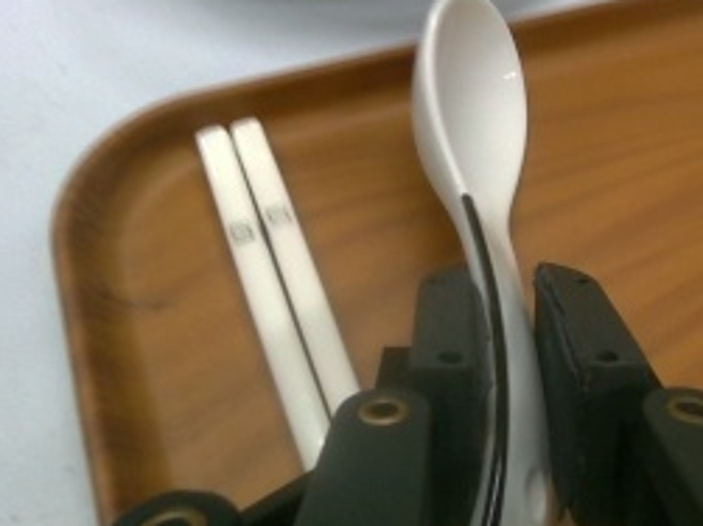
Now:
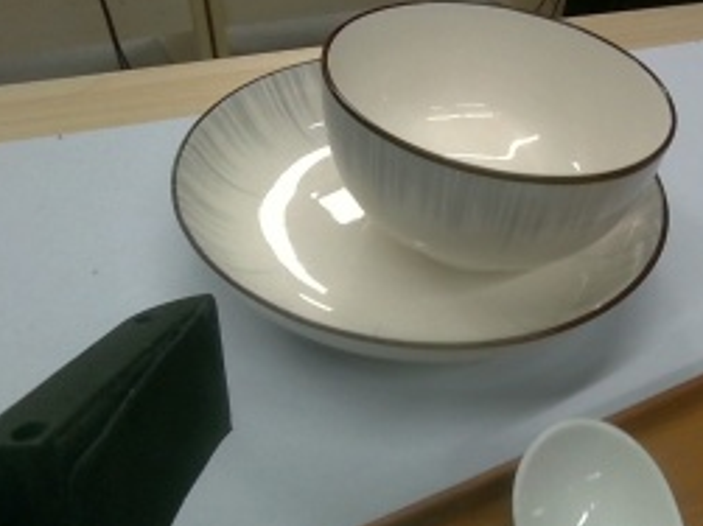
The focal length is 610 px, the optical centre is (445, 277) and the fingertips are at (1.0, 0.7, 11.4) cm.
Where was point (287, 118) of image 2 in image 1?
out of view
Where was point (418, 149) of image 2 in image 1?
out of view
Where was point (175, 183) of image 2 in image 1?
out of view
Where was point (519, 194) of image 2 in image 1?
out of view
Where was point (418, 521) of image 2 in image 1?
[273, 96]
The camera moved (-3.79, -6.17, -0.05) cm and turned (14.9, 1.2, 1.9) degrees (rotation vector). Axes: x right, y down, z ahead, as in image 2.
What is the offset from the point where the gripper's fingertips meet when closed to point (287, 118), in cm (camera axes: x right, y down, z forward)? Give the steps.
Same point in image 1: out of view, so can't triangulate
Depth ≈ 26.7 cm
Right of the camera = (x - centre x) * depth / focal length = (287 - 445) * 26.7 / 610 = -6.9 cm
Down from the camera = (y - centre y) * depth / focal length = (118 - 277) * 26.7 / 610 = -7.0 cm
Offset = (right, down, depth) - fingertips = (-6.9, -7.0, 26.7) - (1.0, 0.7, 11.4) = (-7.9, -7.7, 15.3) cm
Is that point where the fingertips would close? no
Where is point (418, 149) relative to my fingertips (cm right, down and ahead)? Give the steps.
Same point in image 1: out of view, so can't triangulate
Depth ≈ 15.8 cm
Right of the camera = (x - centre x) * depth / focal length = (418 - 445) * 15.8 / 610 = -0.7 cm
Down from the camera = (y - centre y) * depth / focal length = (149 - 277) * 15.8 / 610 = -3.3 cm
Offset = (right, down, depth) - fingertips = (-0.7, -3.3, 15.8) - (1.0, 0.7, 11.4) = (-1.7, -4.0, 4.4) cm
Is that point where the fingertips would close? no
